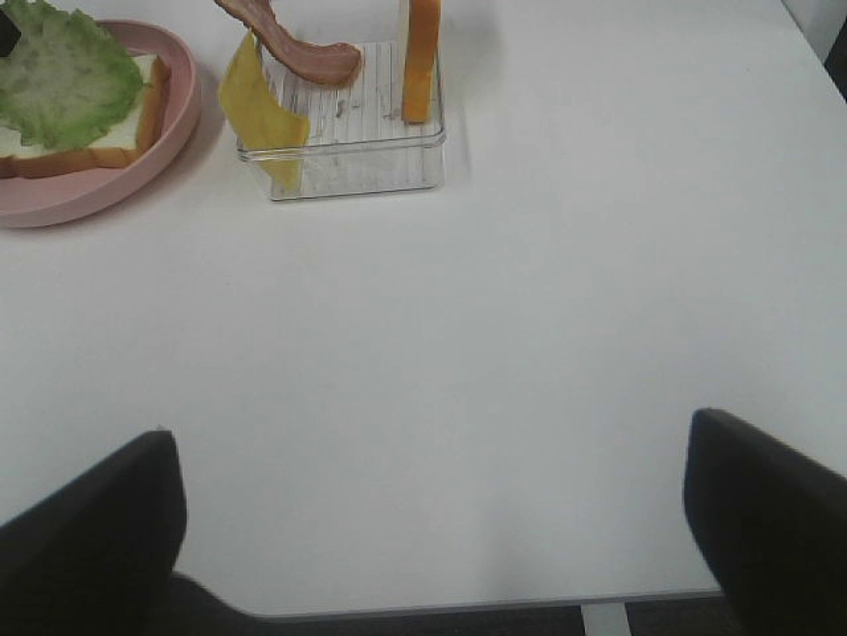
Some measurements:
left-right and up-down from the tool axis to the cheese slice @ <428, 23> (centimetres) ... 1 to the right and 8 up
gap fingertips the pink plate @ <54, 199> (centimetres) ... 44
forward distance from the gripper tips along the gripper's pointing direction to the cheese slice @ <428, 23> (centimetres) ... 35
